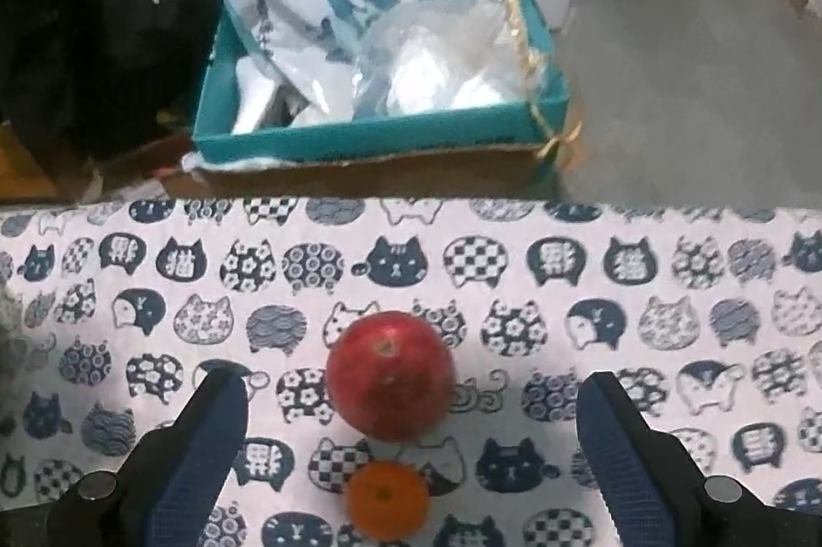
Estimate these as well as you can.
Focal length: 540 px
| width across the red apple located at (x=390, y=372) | 6.7 centimetres |
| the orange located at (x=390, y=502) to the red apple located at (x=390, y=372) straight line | 6.8 centimetres |
